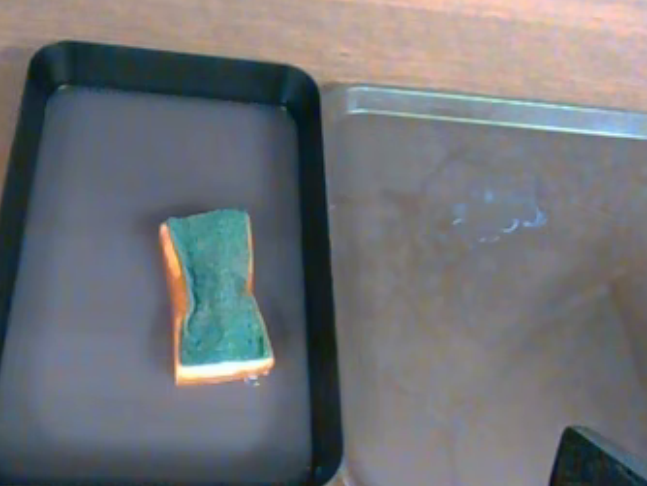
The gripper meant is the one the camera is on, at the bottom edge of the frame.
| the sponge along-axis distance ahead of gripper | 23 cm. |
